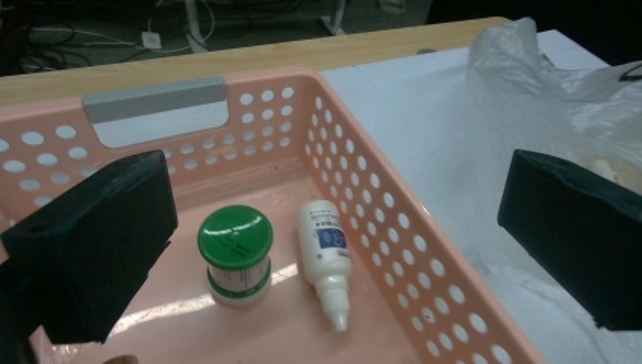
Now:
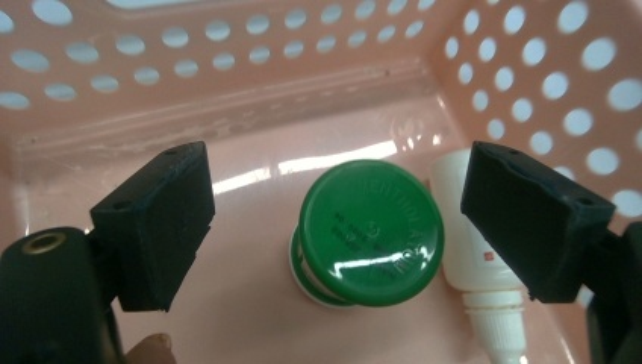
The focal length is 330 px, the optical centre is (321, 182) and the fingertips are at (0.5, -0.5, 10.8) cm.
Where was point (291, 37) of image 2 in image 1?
[208, 153]
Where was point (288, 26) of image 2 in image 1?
[205, 148]
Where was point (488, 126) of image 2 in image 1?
[330, 190]
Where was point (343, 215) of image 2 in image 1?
[221, 232]
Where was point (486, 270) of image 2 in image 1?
[319, 264]
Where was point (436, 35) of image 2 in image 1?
[299, 144]
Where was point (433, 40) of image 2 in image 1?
[299, 147]
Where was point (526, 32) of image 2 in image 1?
[328, 138]
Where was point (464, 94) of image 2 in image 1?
[318, 175]
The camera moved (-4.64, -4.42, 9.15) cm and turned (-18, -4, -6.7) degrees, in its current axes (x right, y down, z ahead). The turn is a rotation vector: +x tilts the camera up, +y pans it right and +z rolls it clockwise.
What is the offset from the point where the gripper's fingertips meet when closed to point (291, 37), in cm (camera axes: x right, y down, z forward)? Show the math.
In image 1: (208, 153)
Lens distortion: small
Corrected for the turn = (208, 153) rotated by (18, 4, 6.7) degrees = (235, 31)
Parallax in x = 235 - 291 = -56 px
Pixels from centre = 235 - 321 = -86 px
Depth = (focal length * move right - pixels from centre * move ahead) / parallax = (330 * (-4.64) - (-86) * 9.15) / (-56) = (-1531.2 - (-786.9)) / (-56) = -744.3 / (-56) = 13.3 cm
Right of the camera = (x - centre x) * depth / focal length = (291 - 321) * 13.3 / 330 = -1.2 cm
Down from the camera = (y - centre y) * depth / focal length = (37 - 182) * 13.3 / 330 = -5.8 cm
From the fingertips = (right, down, depth) - fingertips = (-1.2, -5.8, 13.3) - (0.5, -0.5, 10.8) = (-1.7, -5.3, 2.5) cm
Between the fingers? no
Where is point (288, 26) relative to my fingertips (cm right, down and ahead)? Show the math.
In image 1: (205, 148)
Lens distortion: small
Corrected for the turn = (205, 148) rotated by (18, 4, 6.7) degrees = (232, 25)
Parallax in x = 232 - 288 = -56 px
Pixels from centre = 232 - 321 = -89 px
Depth = (focal length * move right - pixels from centre * move ahead) / parallax = (330 * (-4.64) - (-89) * 9.15) / (-56) = (-1531.2 - (-814.35)) / (-56) = -716.85 / (-56) = 12.8 cm
Right of the camera = (x - centre x) * depth / focal length = (288 - 321) * 12.8 / 330 = -1.3 cm
Down from the camera = (y - centre y) * depth / focal length = (26 - 182) * 12.8 / 330 = -6.1 cm
From the fingertips = (right, down, depth) - fingertips = (-1.3, -6.1, 12.8) - (0.5, -0.5, 10.8) = (-1.8, -5.6, 2.0) cm
Between the fingers? no
